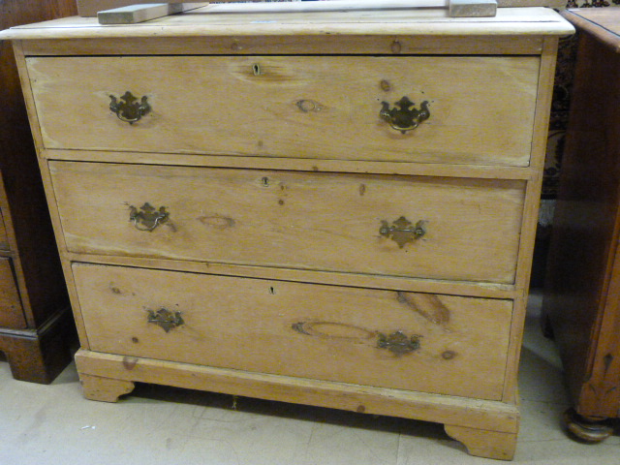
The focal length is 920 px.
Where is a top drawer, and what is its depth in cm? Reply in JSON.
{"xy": [294, 107], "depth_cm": 164.1}
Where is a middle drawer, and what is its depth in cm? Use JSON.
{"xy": [294, 219], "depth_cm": 172.7}
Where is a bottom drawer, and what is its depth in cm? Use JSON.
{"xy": [297, 329], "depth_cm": 182.1}
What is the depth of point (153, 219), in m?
1.79
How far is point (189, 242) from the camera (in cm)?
180.4
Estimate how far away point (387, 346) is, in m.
1.78
